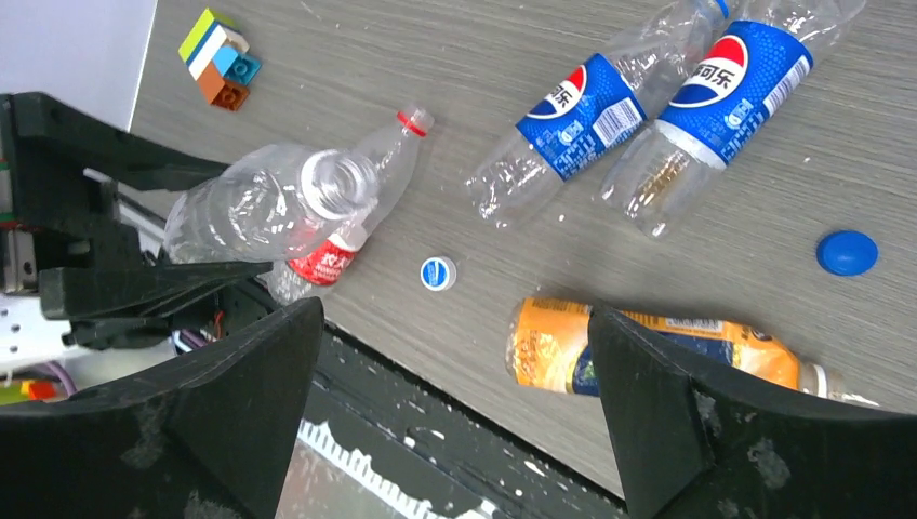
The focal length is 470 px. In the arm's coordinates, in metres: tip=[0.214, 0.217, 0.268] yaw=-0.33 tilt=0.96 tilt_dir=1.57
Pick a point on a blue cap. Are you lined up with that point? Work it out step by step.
Blue cap: pixel (847, 253)
Going straight down, the gripper lands at: (590, 283)
Offset right in the image ≈ 0.166 m
Offset up in the image ≈ 0.023 m
Image right, in the arm's axes = (cos(yaw), sin(yaw)) = (cos(-0.33), sin(-0.33)) = (0.946, -0.324)
Image up, in the arm's axes = (-sin(yaw), cos(yaw)) = (0.324, 0.946)
Move = offset right × image right + offset up × image up = 0.166 × (0.946, -0.324) + 0.023 × (0.324, 0.946) = (0.164, -0.032) m
New position = tip + move = (0.214, 0.217) + (0.164, -0.032) = (0.378, 0.185) m
Length of the move = √(0.164² + (-0.032)²) = 0.167 m
Lined up (within 0.02 m)? 0.167 ≥ 0.02, so no
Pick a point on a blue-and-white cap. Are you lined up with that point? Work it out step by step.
Blue-and-white cap: pixel (438, 274)
Going straight down, the gripper lands at: (590, 283)
Offset right in the image ≈ -0.131 m
Offset up in the image ≈ 0.007 m
Image right, in the arm's axes = (cos(yaw), sin(yaw)) = (cos(-0.33), sin(-0.33)) = (0.946, -0.324)
Image up, in the arm's axes = (-sin(yaw), cos(yaw)) = (0.324, 0.946)
Move = offset right × image right + offset up × image up = -0.131 × (0.946, -0.324) + 0.007 × (0.324, 0.946) = (-0.122, 0.049) m
New position = tip + move = (0.214, 0.217) + (-0.122, 0.049) = (0.092, 0.266) m
Length of the move = √((-0.122)² + 0.049²) = 0.131 m
Lined up (within 0.02 m)? 0.131 ≥ 0.02, so no
